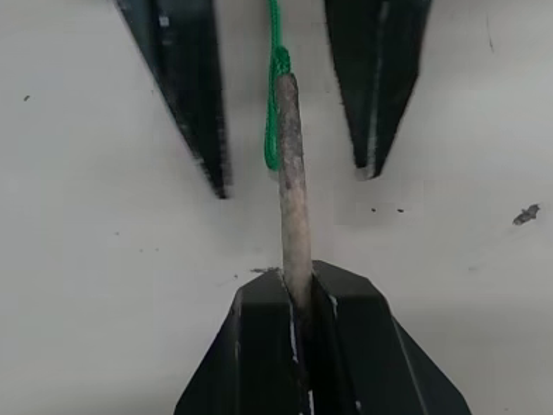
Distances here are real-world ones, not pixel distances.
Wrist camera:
How far off is the spot at (232, 193) from the spot at (318, 296)?

roughly 0.044 m

For this photo, is the spot at (348, 89) or the spot at (232, 193) closer to the camera?

the spot at (348, 89)

does the spot at (318, 296) sit further than 0.06 m away from the lens

yes

The spot at (348, 89) to the spot at (121, 379), how far?

roughly 0.073 m

Where along the depth axis is the spot at (497, 85), counting from the camera?

roughly 0.130 m

Depth reading at the spot at (121, 379)?

roughly 0.111 m

Estimate, in the real 3D scene, the distance from the spot at (497, 85) to the spot at (131, 214).

roughly 0.088 m

depth from camera for the spot at (131, 214)

roughly 0.122 m

